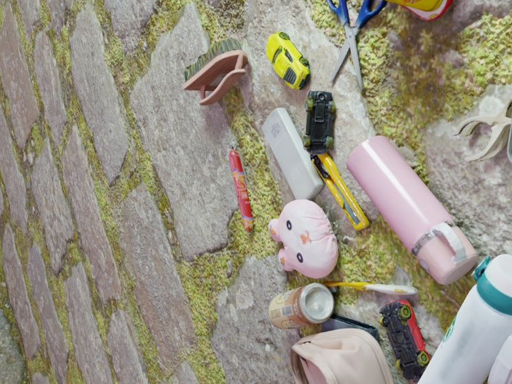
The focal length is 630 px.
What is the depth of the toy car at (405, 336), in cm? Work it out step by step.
Opposite edges: (388, 303), (417, 382)
True span parallel to the image plane ≈ 11.0 cm
Apparent span = √((417 − 388)² + (382 − 303)²) = 84 px
Distance = focal length × true span ÷ apparent span = 630 × 11.0 ÷ 84 = 82.5 cm
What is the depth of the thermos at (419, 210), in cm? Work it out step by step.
Opposite edges: (361, 142), (461, 277)
True span parallel to the image plane ≈ 20.2 cm
Apparent span = √((461 − 361)² + (277 − 142)²) = 168 px
Distance = focal length × true span ÷ apparent span = 630 × 20.2 ÷ 168 = 75.8 cm
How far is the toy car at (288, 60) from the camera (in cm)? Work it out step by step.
Opposite edges: (268, 37), (306, 85)
True span parallel to the image plane ≈ 9.1 cm
Apparent span = √((306 − 268)² + (85 − 37)²) = 61 px
Distance = focal length × true span ÷ apparent span = 630 × 9.1 ÷ 61 = 94.0 cm
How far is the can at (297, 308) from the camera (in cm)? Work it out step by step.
Opposite edges: (269, 318), (333, 298)
True span parallel to the image plane ≈ 10.3 cm
Apparent span = √((333 − 269)² + (318 − 298)²) = 67 px
Distance = focal length × true span ÷ apparent span = 630 × 10.3 ÷ 67 = 96.9 cm
